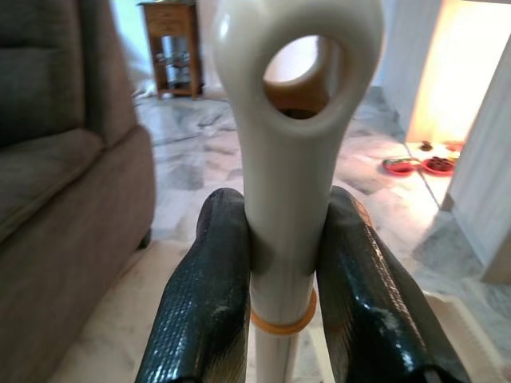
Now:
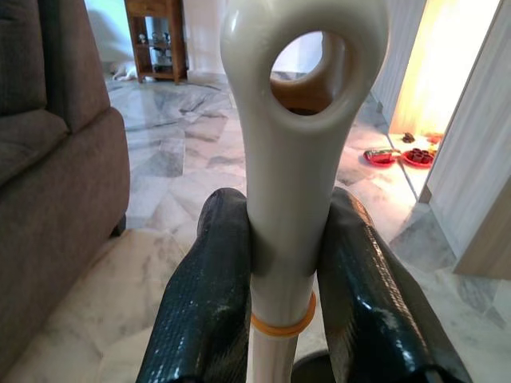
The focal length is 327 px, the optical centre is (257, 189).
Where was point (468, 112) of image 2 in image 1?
[489, 119]
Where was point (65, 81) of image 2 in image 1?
[100, 101]
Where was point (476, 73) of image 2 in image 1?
[495, 81]
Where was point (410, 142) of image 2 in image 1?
[429, 150]
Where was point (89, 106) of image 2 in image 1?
[121, 124]
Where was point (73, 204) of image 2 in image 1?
[108, 217]
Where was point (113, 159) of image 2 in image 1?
[143, 174]
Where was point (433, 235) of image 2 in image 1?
[458, 243]
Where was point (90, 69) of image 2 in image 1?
[122, 88]
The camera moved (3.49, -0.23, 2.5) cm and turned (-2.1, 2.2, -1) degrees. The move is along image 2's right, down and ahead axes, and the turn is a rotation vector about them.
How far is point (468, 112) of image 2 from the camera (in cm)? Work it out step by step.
Match in image 1: (489, 119)
Lens distortion: small
Without the rotation = (489, 119) rotated by (2.1, -2.2, 1) degrees = (474, 112)
Shift in x = 474 - 468 = 6 px, too small to triangulate
Depth: about 104.3 cm
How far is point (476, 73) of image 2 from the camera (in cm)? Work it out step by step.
Match in image 1: (495, 81)
Lens distortion: small
Without the rotation = (495, 81) rotated by (2.1, -2.2, 1) degrees = (481, 75)
Shift in x = 481 - 476 = 5 px, too small to triangulate
Depth: about 102.0 cm
